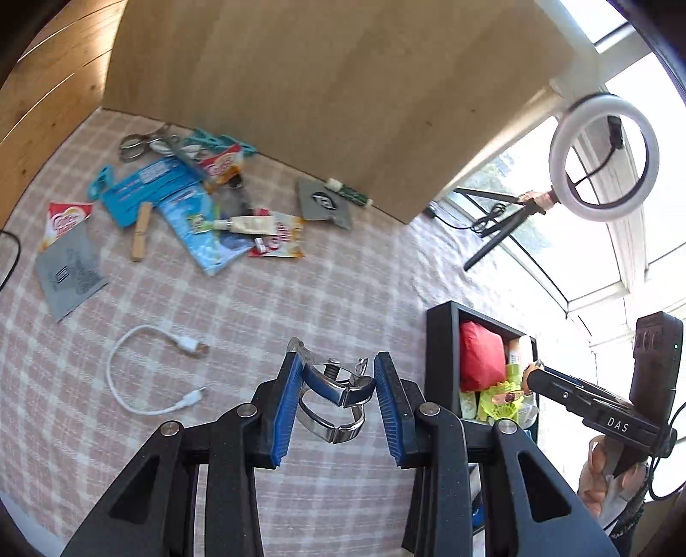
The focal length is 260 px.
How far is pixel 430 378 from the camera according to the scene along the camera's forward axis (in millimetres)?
301

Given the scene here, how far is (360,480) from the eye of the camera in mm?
222

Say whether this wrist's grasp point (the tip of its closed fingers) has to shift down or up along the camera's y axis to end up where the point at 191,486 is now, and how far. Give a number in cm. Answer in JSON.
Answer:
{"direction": "down", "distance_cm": 2.4}

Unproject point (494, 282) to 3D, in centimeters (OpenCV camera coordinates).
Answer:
(32.1, -1.4, 48.1)

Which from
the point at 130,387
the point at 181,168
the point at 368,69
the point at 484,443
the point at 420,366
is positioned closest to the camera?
the point at 484,443

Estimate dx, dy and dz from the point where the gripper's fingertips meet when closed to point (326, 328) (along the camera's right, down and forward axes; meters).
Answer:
(-0.013, 0.005, 0.135)

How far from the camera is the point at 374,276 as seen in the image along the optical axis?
320 millimetres

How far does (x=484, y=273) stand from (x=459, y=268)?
9.3 cm

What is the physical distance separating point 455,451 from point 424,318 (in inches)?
11.60

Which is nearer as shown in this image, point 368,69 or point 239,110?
point 368,69

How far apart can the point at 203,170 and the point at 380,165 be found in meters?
0.212

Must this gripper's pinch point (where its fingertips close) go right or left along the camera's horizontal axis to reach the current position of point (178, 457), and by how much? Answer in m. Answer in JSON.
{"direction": "left", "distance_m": 0.046}

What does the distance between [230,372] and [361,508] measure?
0.199m

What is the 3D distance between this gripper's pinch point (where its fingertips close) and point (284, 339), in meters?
0.122

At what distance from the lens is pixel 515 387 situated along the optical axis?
0.984 feet

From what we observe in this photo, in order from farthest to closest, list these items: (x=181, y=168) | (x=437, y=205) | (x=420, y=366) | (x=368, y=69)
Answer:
(x=437, y=205) → (x=420, y=366) → (x=181, y=168) → (x=368, y=69)

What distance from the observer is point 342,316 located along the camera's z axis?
0.280m

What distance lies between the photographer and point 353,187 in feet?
1.100

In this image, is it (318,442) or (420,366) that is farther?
(420,366)

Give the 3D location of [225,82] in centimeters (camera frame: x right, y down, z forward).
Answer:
(-13.0, -23.8, 21.4)

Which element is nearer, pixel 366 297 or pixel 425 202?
pixel 366 297

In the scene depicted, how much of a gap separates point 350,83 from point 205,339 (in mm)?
295

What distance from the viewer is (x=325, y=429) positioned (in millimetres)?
118

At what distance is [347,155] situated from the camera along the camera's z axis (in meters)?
0.298

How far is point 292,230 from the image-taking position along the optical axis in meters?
0.280

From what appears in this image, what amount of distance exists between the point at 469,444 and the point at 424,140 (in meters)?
0.315

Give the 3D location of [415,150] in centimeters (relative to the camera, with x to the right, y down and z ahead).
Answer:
(9.4, -17.1, 28.4)
